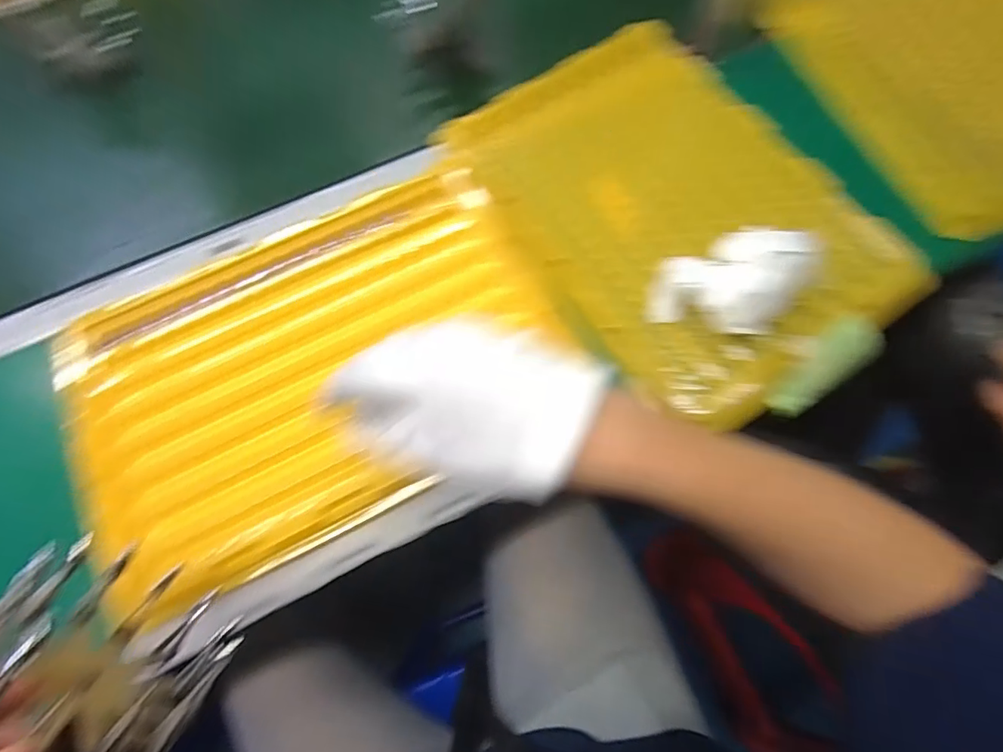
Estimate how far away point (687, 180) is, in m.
0.427
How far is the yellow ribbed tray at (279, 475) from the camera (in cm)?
38.9
